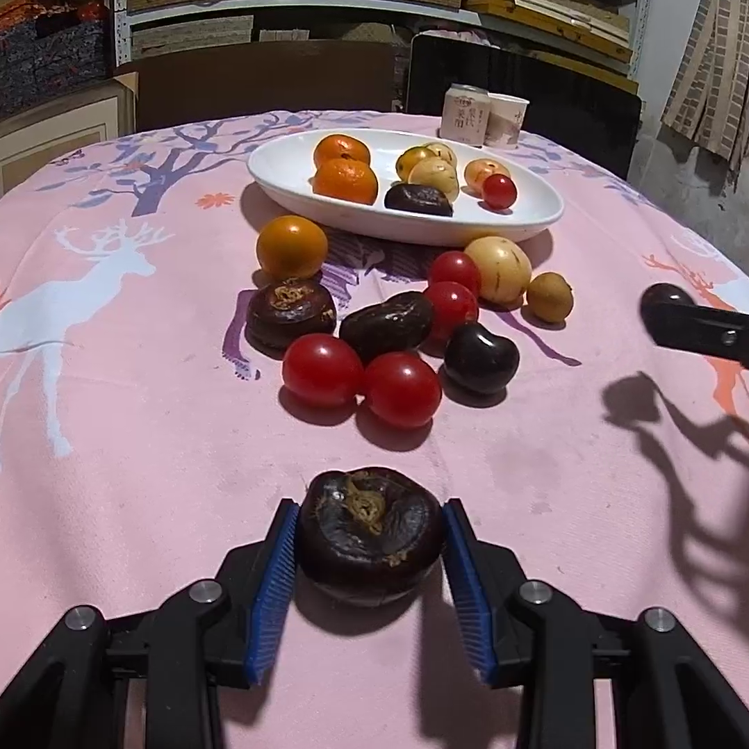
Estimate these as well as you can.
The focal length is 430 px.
[request] Is the dark wrinkled fruit seen at <369, 527> under 5.4 cm across?
[reply] Yes
[request] The orange fruit seen at <342, 178> doesn't move, so does the dark wrinkled fruit seen at <369, 527> have to travel farther from the camera or closer to the camera to get to it?
[reply] farther
[request] Compared with the dark wrinkled fruit seen at <369, 527>, is the white plate seen at <280, 166> closer to the camera or farther from it?
[reply] farther
[request] quick one: in the image, would the dark wrinkled fruit seen at <369, 527> go down or up to get to the white plate seen at <280, 166>?
[reply] up
[request] which way does the orange fruit seen at <342, 178> move in the image to get to the dark wrinkled fruit seen at <369, 527>, up or down?
[reply] down
